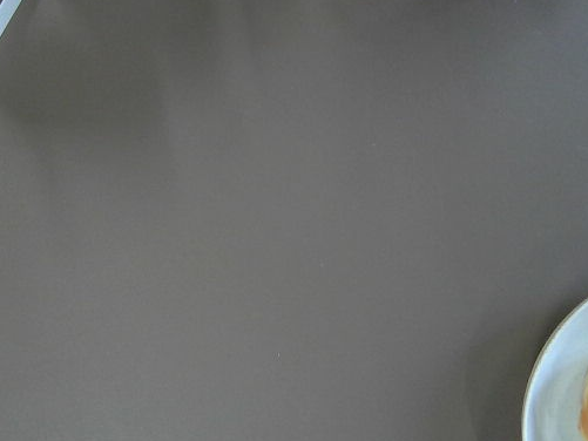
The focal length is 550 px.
**Question:** What's the depth of the surface at column 349, row 431 in this frame?
**Answer:** 35.3 centimeters

**Question:** What's the depth of the surface at column 180, row 309 in this frame?
**Answer:** 35.5 centimeters

**Question:** What's the depth of the surface at column 83, row 302 in this frame?
**Answer:** 35.7 centimeters

**Question:** What's the depth of the surface at column 110, row 115 in this frame?
**Answer:** 35.3 centimeters

